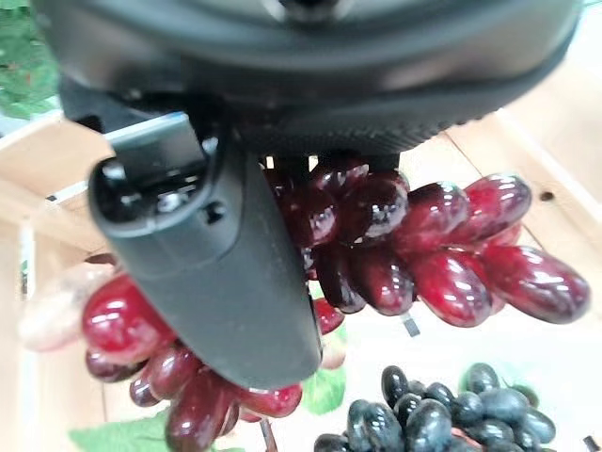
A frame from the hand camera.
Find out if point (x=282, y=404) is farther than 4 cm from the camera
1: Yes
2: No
1
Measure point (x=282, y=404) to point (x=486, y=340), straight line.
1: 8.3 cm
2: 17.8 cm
2
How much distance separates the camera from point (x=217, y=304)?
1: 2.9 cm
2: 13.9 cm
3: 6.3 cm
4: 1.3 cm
3
